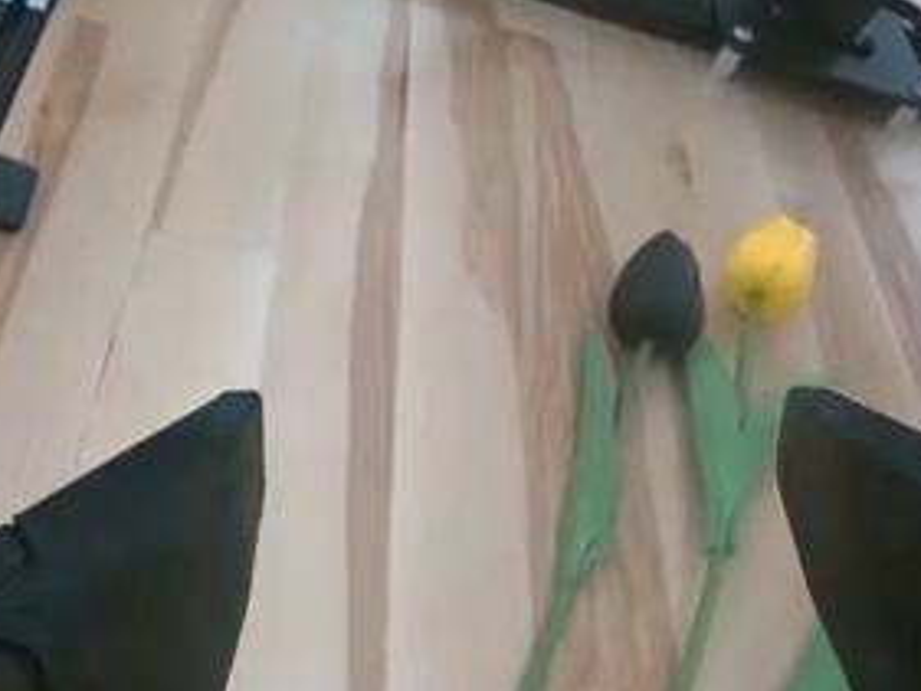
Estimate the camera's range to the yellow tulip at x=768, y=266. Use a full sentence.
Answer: The distance from the camera to the yellow tulip at x=768, y=266 is 15.8 inches.
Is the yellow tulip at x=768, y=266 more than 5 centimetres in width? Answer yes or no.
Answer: no
